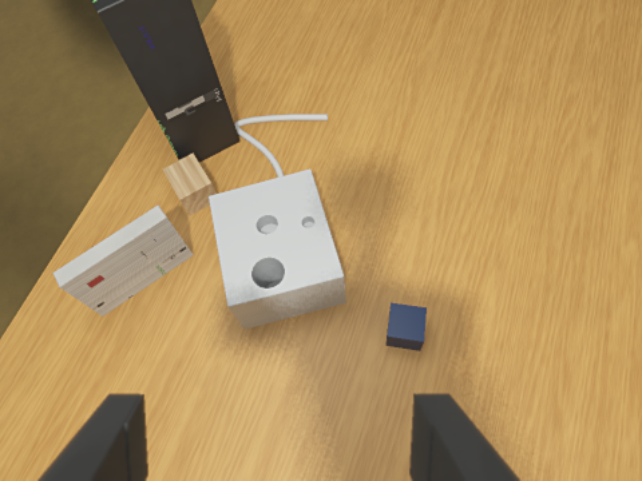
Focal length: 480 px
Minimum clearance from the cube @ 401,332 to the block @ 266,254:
1.4 inches
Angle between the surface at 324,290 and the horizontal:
90°
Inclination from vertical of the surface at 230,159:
90°
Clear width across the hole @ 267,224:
0.7 inches
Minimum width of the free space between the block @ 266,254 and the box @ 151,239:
1.3 inches
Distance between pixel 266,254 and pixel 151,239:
3.9 inches
